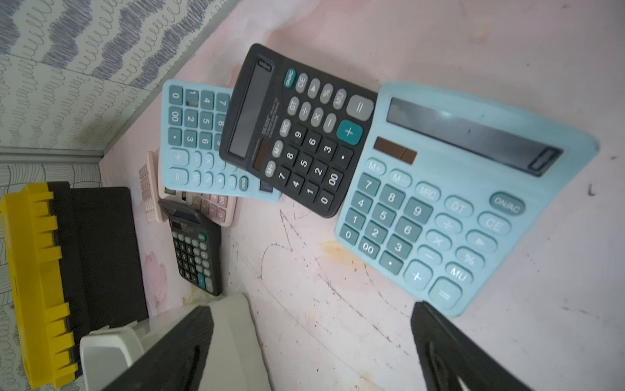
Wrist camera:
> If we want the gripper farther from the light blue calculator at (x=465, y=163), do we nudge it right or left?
left
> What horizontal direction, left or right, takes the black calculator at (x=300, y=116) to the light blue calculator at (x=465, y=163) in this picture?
right
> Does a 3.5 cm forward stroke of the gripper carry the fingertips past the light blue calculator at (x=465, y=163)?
no
